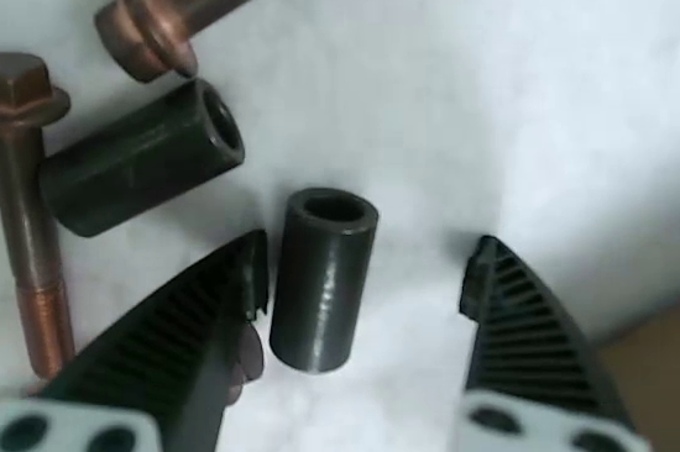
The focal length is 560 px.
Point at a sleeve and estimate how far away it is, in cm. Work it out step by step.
Location: (322, 280)
Edge pixels: (303, 370), (336, 189)
Span in the image = √((336 - 303)² + (370 - 189)²) = 184 px
Real span ≈ 3.6 cm
Depth = focal length · real span / span in the image = 560 · 3.6 / 184 = 11.0 cm
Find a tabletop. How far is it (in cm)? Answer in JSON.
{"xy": [532, 57], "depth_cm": 10.1}
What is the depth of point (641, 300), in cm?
12.0
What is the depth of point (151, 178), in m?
0.093
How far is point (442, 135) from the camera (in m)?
0.107
